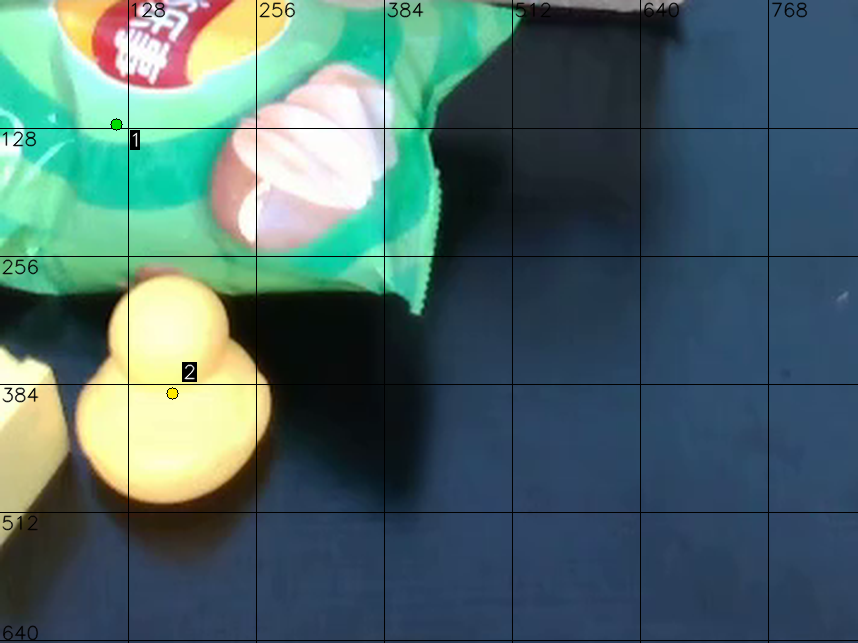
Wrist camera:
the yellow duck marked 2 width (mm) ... 44
